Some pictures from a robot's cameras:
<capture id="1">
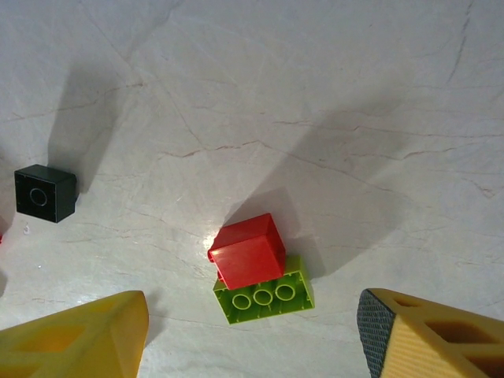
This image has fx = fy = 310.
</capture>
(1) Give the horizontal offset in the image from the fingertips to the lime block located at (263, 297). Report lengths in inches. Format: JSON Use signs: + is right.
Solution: {"right_in": 0.3}
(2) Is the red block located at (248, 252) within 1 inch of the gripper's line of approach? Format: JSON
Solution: {"value": false}
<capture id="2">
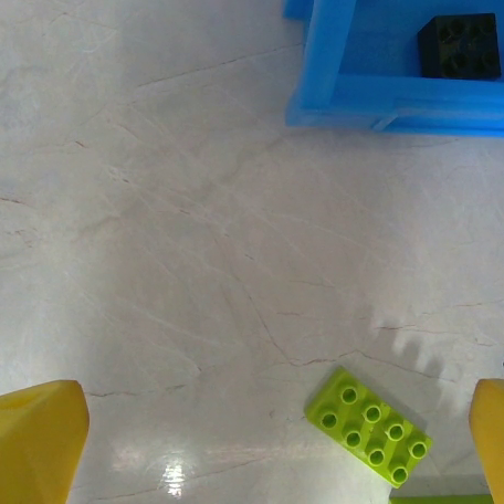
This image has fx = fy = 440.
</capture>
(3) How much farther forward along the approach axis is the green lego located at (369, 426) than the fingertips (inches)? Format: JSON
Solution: {"value_in": 3.5}
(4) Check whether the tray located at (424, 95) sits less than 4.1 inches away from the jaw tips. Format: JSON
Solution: {"value": false}
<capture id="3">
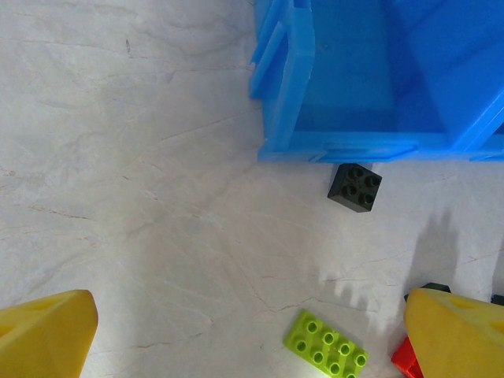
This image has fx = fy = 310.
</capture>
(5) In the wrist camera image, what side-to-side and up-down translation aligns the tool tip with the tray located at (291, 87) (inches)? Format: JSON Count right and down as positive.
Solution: {"right_in": 0.9, "down_in": -1.9}
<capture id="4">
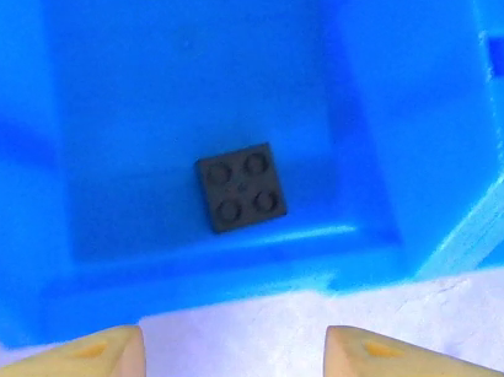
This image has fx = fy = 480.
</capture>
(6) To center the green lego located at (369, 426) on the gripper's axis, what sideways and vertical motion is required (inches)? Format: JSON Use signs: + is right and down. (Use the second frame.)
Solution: {"right_in": 1.9, "down_in": 4.4}
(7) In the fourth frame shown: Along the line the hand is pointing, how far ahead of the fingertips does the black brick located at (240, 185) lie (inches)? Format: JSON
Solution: {"value_in": 4.4}
